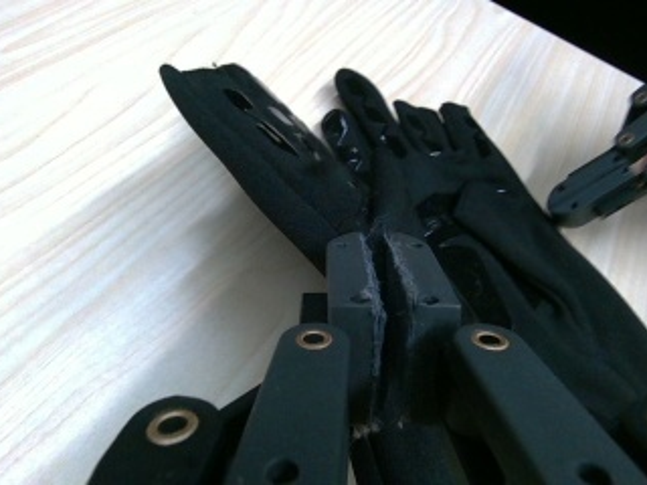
The vector from point (569, 207) to the black glove near (524, 251) has a length of 37 millimeters.
Checking point (302, 25) against the black glove near (524, 251), the one with less depth is the black glove near (524, 251).
Seen from the camera, point (233, 217) lies at a depth of 197 millimeters.
Checking point (124, 59) against point (120, 209), the farther from the camera turns out to be point (124, 59).
The camera sees point (579, 370) at a depth of 174 millimeters.
From the lens, point (569, 207) is about 214 millimeters away.
The estimated depth of point (162, 118) from the camera is 220 millimeters.
